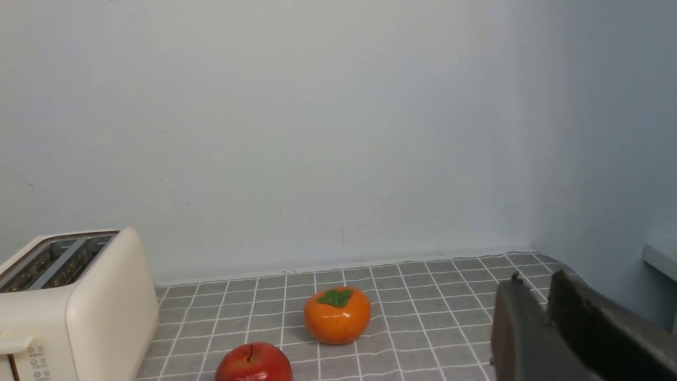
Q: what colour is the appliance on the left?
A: It's white, or a slightly creamy off-white.
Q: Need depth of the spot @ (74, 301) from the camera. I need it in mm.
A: Its depth is about 435 millimetres.
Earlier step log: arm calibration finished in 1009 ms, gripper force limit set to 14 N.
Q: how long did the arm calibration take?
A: It took 1009 ms.
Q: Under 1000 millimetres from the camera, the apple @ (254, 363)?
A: Yes
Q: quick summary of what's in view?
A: A red apple and an orange persimmon sit on a grey tiled counter beside a white slotted appliance, with a plain pale wall behind and a blurry dark gripper at the lower right.
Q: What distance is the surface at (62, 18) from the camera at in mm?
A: I'd say 663 millimetres.
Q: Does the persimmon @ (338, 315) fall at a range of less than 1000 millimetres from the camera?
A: Yes
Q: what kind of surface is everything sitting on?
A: A grey tiled counter with light grout lines.
